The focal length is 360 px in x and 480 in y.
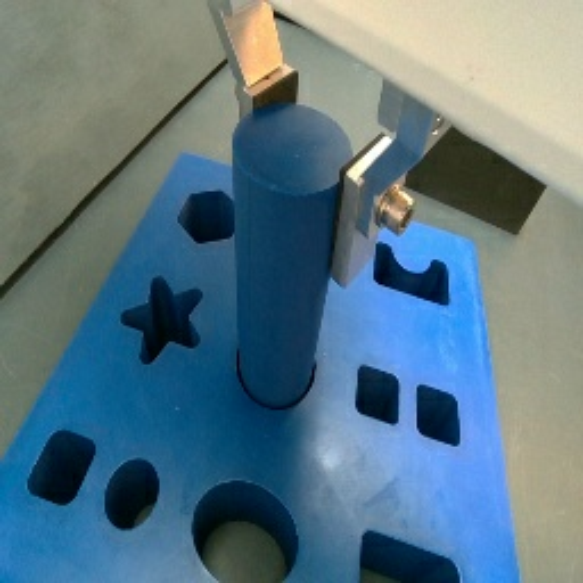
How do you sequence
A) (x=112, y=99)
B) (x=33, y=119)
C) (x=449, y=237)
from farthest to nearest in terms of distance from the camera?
(x=112, y=99)
(x=33, y=119)
(x=449, y=237)

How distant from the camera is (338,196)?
0.115 meters

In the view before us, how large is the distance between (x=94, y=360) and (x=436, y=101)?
17.9 cm

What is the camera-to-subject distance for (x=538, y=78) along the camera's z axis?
0.060m

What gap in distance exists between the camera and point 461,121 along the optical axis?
0.068m

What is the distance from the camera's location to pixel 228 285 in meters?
0.216

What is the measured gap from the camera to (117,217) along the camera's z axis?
30.6 cm

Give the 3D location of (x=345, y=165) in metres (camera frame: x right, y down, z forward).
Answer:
(0.019, -0.031, 0.113)

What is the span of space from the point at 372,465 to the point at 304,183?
11.0 centimetres

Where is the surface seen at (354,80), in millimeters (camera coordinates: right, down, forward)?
(94, -217, 482)

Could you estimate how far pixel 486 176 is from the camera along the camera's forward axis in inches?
13.15

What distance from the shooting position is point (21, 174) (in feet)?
0.887

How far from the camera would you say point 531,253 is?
341 millimetres

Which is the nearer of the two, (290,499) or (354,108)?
(290,499)

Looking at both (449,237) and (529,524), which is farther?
(449,237)

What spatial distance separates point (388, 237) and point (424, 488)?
13.3cm

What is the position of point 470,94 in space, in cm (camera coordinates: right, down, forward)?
(3.4, -2.7, 6.5)

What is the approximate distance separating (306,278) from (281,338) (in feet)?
0.085

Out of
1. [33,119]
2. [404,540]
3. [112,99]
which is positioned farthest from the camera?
[112,99]

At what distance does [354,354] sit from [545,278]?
0.791 feet

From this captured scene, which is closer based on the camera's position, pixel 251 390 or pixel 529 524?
pixel 251 390

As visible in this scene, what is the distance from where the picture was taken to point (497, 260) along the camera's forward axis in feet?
1.086

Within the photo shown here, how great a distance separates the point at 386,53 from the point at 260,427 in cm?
13.5
